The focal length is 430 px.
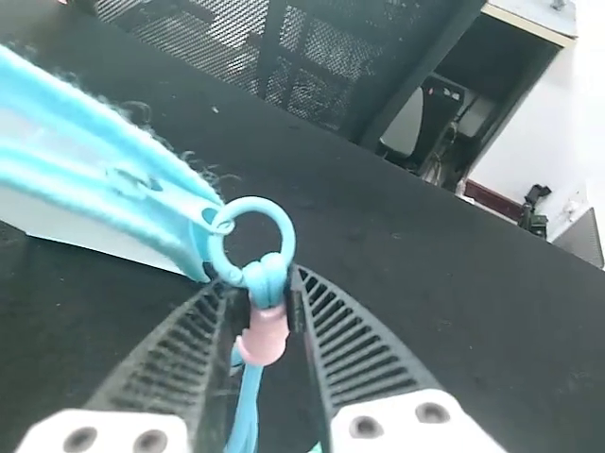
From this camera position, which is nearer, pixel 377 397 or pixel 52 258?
pixel 377 397

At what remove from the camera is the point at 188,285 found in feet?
0.899

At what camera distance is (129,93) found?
1.282ft

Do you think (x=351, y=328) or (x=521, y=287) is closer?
(x=351, y=328)

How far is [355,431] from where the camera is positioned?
77 mm

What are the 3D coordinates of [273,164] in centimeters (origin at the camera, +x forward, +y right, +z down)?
(37.4, -2.1, -4.9)

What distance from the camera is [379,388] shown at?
8.8 centimetres

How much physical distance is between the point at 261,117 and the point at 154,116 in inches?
3.90

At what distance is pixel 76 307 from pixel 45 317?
0.016 metres

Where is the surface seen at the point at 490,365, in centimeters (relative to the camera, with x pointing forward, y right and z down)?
(28.7, 12.8, 9.7)

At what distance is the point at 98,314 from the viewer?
24.6 cm

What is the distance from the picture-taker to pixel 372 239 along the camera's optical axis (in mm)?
340

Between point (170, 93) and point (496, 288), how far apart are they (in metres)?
0.332

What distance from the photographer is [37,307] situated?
240 millimetres

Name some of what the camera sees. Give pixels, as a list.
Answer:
- blue ring (253, 236)
- pouch (85, 141)

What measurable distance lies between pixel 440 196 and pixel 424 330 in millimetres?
150

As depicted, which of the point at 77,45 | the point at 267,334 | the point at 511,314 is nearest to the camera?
the point at 267,334

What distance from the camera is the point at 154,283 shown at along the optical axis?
0.268m
